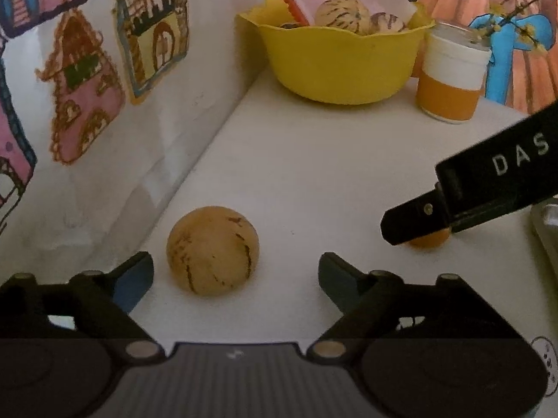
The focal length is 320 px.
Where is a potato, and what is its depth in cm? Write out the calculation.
Position in the image: (212, 246)
Edges: (171, 269), (255, 230)
Span in the image = √((255 - 171)² + (269 - 230)²) = 93 px
Actual span ≈ 4.4 cm
Depth = focal length × actual span / span in the image = 320 × 4.4 / 93 = 15.1 cm
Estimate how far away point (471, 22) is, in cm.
47.4
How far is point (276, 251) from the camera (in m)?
0.181
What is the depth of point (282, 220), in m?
0.201
